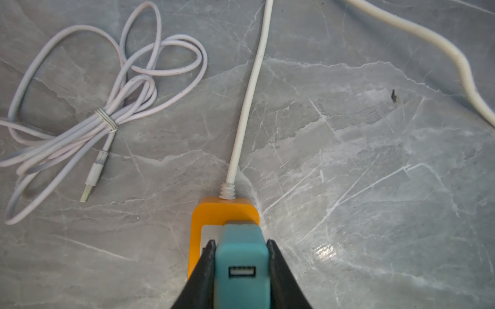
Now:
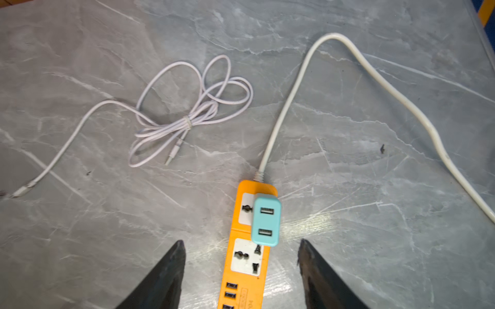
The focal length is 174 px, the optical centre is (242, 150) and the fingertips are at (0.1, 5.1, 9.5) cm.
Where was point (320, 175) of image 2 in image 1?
[327, 151]
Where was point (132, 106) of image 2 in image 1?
[1, 116]
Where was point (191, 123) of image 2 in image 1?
[113, 120]
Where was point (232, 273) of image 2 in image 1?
out of view
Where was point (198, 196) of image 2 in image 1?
[155, 235]
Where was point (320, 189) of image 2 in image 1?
[332, 170]
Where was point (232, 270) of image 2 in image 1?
out of view
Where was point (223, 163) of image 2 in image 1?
[185, 170]
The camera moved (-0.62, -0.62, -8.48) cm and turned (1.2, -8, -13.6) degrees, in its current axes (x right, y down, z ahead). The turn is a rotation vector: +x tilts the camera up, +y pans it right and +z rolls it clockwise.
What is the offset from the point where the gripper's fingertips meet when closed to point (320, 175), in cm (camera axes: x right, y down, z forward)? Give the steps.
In image 1: (327, 151)
Lens distortion: small
Corrected for the turn = (327, 151) rotated by (-1.2, 8, 13.6) degrees = (356, 180)
Disparity in x = 356 − 320 = 36 px
Pixels from centre = 356 − 242 = 114 px
Depth = (focal length × move right − pixels from centre × move ahead) ÷ disparity = (174 × (-0.62) − 114 × (-8.48)) ÷ 36 = (-107.88 − (-966.72)) ÷ 36 = 858.84 ÷ 36 = 23.9 cm
Right of the camera ≈ 10.8 cm
Down from the camera ≈ 3.2 cm
From the fingertips = (right, down, depth) − fingertips = (10.8, 3.2, 23.9) − (0.1, 5.1, 9.5) = (10.7, -1.9, 14.4) cm
Between the fingers? no
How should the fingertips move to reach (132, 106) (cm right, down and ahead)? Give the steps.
In image 1: (1, 116)
Lens distortion: small
Corrected for the turn = (1, 116) rotated by (-1.2, 8, 13.6) degrees = (73, 80)
Disparity in x = 73 − 132 = -59 px
Pixels from centre = 73 − 242 = -169 px
Depth = (focal length × move right − pixels from centre × move ahead) ÷ disparity = (174 × (-0.62) − (-169) × (-8.48)) ÷ (-59) = (-107.88 − 1433.12) ÷ (-59) = -1541 ÷ (-59) = 26.1 cm
Right of the camera ≈ -16.5 cm
Down from the camera ≈ -6.3 cm
From the fingertips = (right, down, depth) − fingertips = (-16.5, -6.3, 26.1) − (0.1, 5.1, 9.5) = (-16.6, -11.4, 16.6) cm
Between the fingers? no
